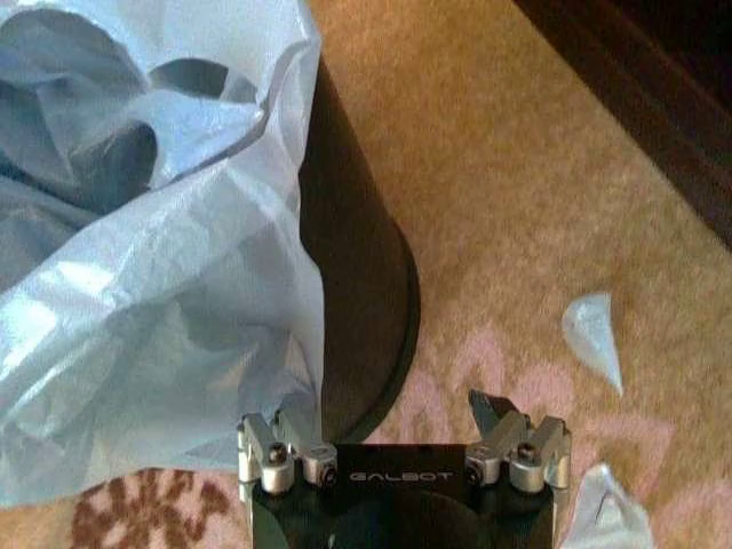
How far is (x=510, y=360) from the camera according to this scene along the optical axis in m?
0.375

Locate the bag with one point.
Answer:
(150, 285)

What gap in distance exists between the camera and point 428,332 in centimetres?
40.3

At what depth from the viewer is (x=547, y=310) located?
379 millimetres

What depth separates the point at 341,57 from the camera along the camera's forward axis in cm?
55.4

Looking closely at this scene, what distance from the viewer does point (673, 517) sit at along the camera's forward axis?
314 millimetres

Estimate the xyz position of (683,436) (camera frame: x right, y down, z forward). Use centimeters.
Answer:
(27.4, 10.0, 32.2)

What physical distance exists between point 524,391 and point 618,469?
0.090m

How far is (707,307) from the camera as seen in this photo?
0.343m

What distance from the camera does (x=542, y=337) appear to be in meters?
0.372

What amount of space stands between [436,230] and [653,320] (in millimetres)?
223

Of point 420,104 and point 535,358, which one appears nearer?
point 535,358

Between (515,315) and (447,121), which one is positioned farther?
(447,121)

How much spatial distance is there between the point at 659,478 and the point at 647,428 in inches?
1.24

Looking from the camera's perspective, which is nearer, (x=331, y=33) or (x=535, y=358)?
(x=535, y=358)

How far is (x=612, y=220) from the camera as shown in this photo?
0.386 meters

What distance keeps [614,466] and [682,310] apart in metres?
0.129

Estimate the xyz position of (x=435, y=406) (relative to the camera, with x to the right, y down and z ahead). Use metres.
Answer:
(0.066, 0.094, 0.376)
